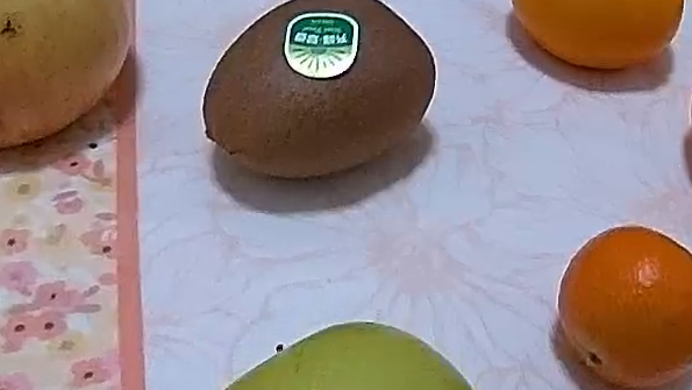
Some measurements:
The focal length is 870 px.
> A curtain drawn sideways across the camera's view hides the yellow apple sooner than the kiwi. Was it drawn from the right or left?
Left
> Sweeping your eyes across from the left edge, would the yellow apple be seen after or before the midpoint?
Before
